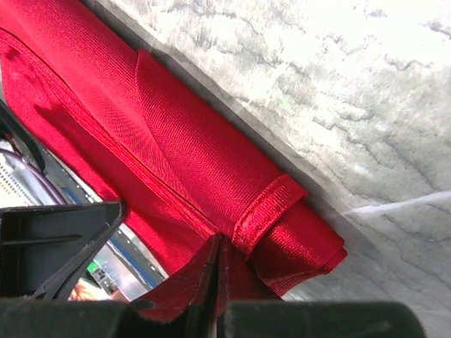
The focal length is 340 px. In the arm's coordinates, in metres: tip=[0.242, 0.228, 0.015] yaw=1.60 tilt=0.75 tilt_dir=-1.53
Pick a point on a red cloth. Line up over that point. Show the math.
Red cloth: pixel (140, 138)
Where the gripper would land: (229, 237)
Error right in the image ≈ -0.039 m
Error up in the image ≈ 0.040 m
Image right, in the arm's axes = (cos(yaw), sin(yaw)) = (cos(1.60), sin(1.60)) = (-0.029, 1.000)
Image up, in the arm's axes = (-sin(yaw), cos(yaw)) = (-1.000, -0.029)
Move = error right · image right + error up · image up = -0.039 · (-0.029, 1.000) + 0.040 · (-1.000, -0.029) = (-0.039, -0.040) m
Goal = tip + move = (0.242, 0.228) + (-0.039, -0.040) = (0.203, 0.188) m
Distance to move = √((-0.039)² + (-0.040)²) = 0.056 m
Lined up before moving (within 0.02 m)? 0.056 ≥ 0.02, so no
